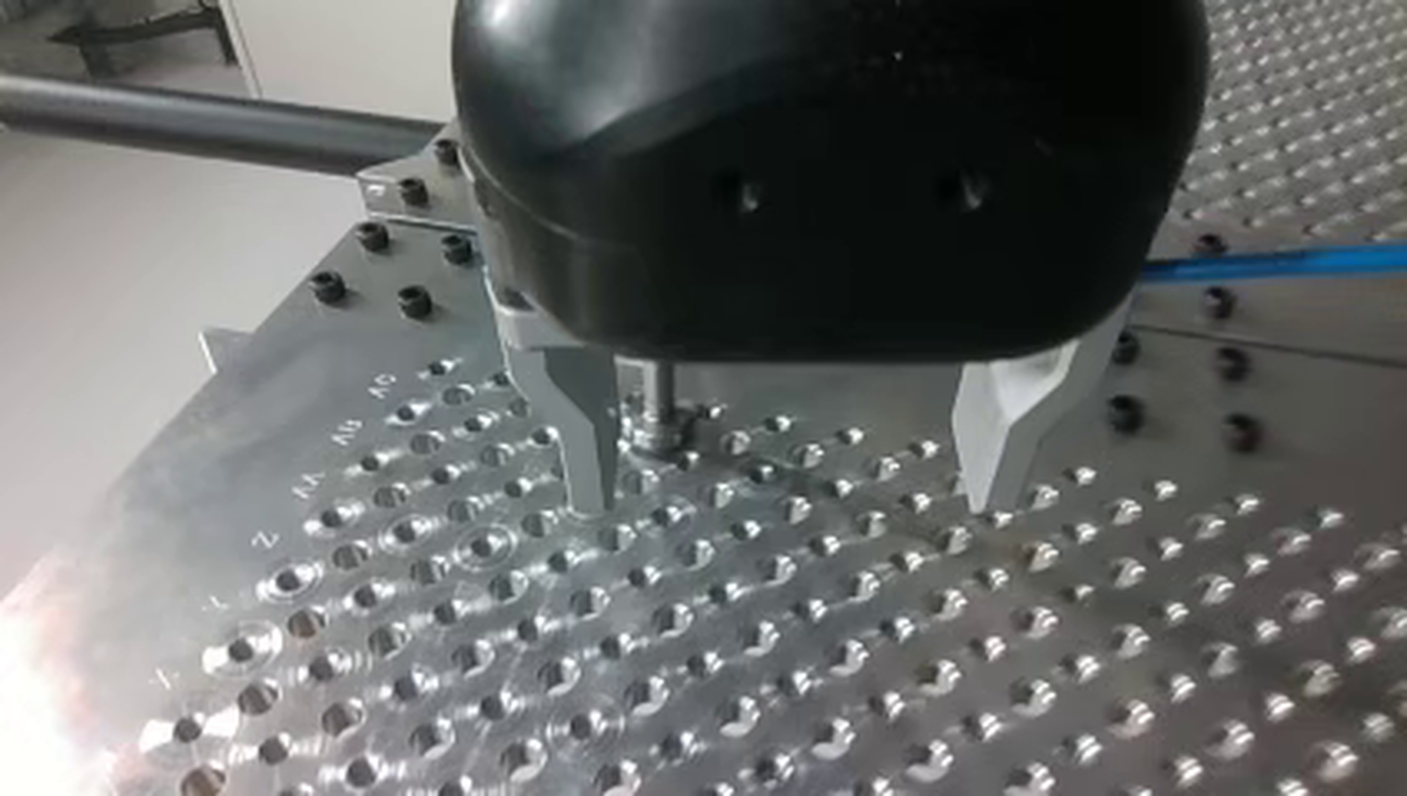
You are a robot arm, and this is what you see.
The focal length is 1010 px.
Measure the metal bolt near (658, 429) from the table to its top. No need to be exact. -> 1 inch
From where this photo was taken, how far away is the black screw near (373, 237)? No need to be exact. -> 13 inches
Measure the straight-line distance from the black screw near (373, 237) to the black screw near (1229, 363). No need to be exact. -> 11 inches
